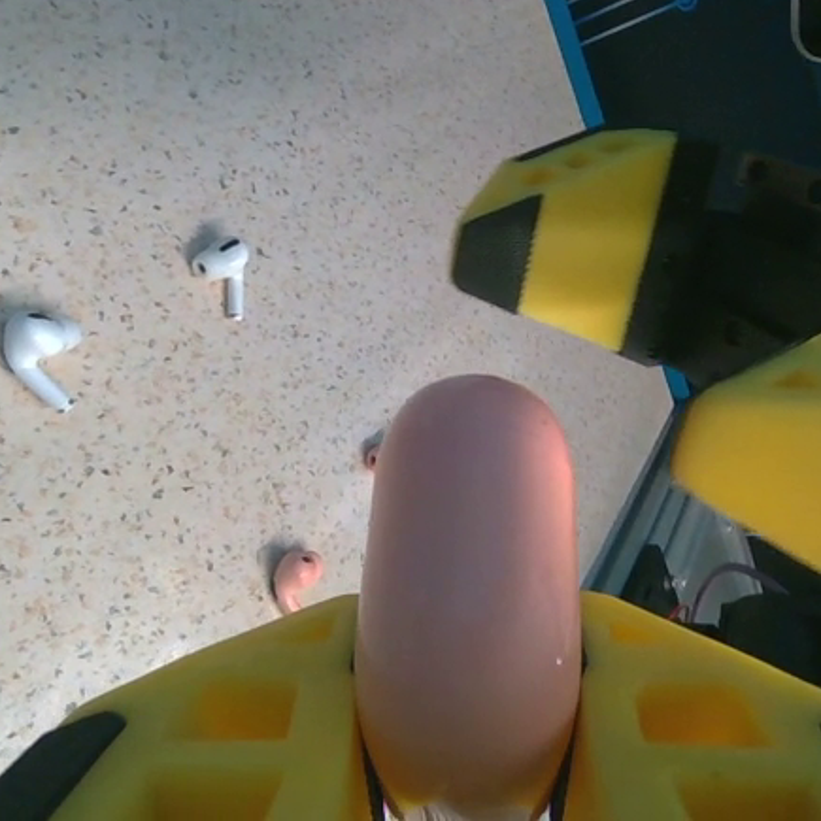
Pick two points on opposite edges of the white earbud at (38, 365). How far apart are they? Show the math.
True span ≈ 2.5 cm
Edges: (35, 394), (44, 313)
Span in pixels = √((44 − 35)² + (394 − 313)²) = 81 px
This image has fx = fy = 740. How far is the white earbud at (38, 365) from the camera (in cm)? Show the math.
Depth = focal length × true span / span in pixels = 740 × 2.5 / 81 = 22.8 cm
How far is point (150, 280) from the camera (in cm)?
26.9
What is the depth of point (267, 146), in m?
0.325
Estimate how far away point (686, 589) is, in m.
0.649
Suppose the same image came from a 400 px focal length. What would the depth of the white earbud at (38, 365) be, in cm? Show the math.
Depth = focal length × true span / span in pixels = 400 × 2.5 / 81 = 12.3 cm
